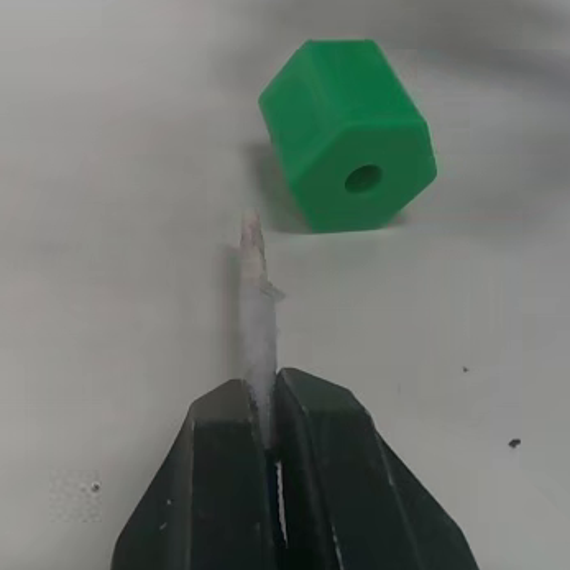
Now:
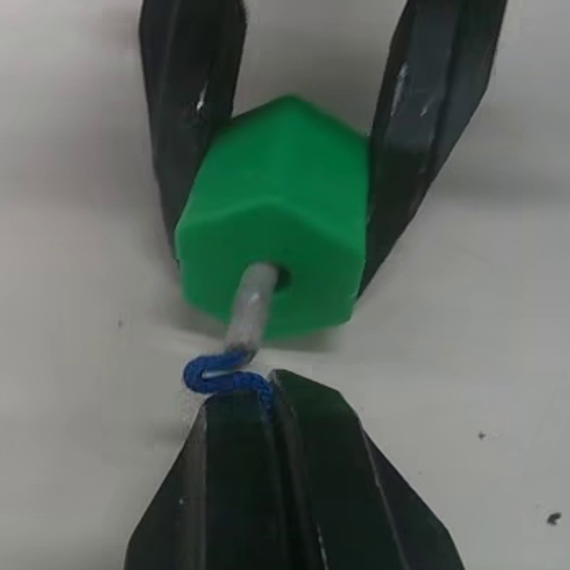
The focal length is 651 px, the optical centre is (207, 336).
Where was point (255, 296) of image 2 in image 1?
moved
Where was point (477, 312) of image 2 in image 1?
[547, 328]
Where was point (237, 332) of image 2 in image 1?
moved
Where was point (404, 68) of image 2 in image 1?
moved
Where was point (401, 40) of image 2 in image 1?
moved
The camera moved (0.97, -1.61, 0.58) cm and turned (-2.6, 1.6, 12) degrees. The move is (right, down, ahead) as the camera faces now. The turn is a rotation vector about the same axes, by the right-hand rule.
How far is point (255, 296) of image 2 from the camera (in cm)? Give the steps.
Same point in image 1: it moved, so can't triangulate
Depth ~ 9.9 cm
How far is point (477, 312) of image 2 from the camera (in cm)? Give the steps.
Same point in image 1: (547, 328)
Lens distortion: small
Without the rotation = (547, 328) rotated by (2.6, -1.6, -12) degrees = (514, 231)
Disparity in y = 231 - 312 = -81 px
Pixels from centre = 231 - 336 = -105 px
Depth = (focal length * move down - pixels from centre * move ahead) / disparity = (651 * (-1.61) - (-105) * 0.58) / (-81) = (-1048.11 - (-60.9)) / (-81) = -987.21 / (-81) = 12.2 cm
